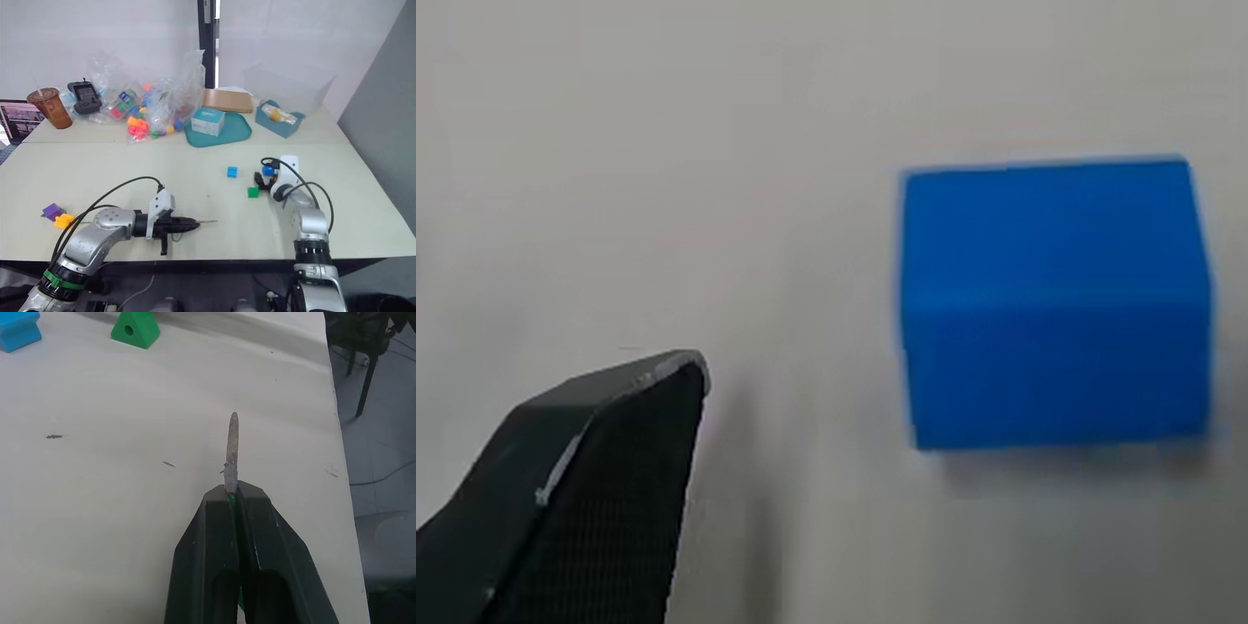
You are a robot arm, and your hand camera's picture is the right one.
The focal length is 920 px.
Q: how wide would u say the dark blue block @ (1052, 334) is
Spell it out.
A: Three centimetres.
